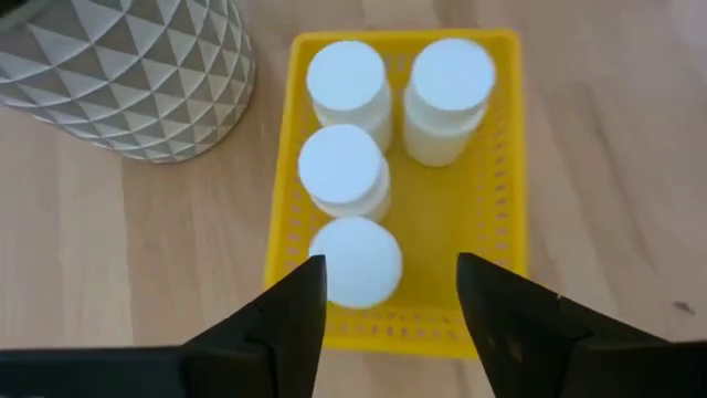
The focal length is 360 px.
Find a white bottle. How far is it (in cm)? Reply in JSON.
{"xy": [453, 79], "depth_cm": 15.3}
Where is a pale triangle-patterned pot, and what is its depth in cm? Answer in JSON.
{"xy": [128, 71], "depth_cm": 15.5}
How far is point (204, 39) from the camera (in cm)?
17.9
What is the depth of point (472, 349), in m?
0.15
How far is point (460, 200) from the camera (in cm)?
21.3
